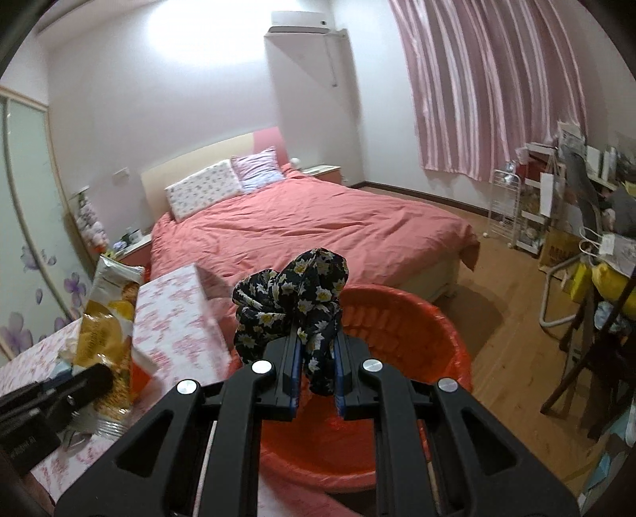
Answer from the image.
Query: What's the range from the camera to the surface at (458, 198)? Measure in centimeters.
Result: 210.3 cm, roughly.
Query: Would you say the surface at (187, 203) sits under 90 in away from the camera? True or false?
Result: true
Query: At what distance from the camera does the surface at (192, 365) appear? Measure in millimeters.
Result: Estimated at 250 mm.
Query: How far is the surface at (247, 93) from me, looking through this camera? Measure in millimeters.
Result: 1987 mm or so.
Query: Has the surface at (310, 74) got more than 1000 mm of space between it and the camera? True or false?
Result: true
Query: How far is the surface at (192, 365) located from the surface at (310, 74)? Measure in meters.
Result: Just about 2.969 m.
